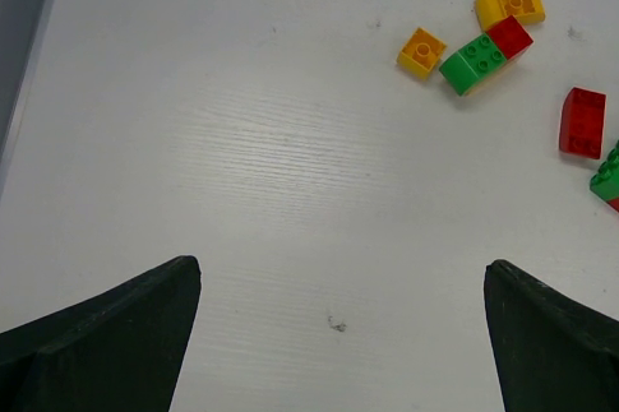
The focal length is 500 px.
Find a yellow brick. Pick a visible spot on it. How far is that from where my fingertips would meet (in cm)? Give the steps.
Where the fingertips would meet: at (337, 268), depth: about 14.9 cm
Yellow brick: at (419, 56), depth: about 43.5 cm
Forward = object depth - fingertip depth = 43.5 - 14.9 = 28.6 cm
Right of the fingertips: about 6.0 cm
Down from the fingertips: about -15.2 cm
Total distance = sqrt(forward^2 + right^2 + down^2) = sqrt(28.6^2 + 6.0^2 + (-15.2)^2) = 32.9 cm
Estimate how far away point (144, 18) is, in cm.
43.7
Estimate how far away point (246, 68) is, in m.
0.438
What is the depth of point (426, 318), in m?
0.412
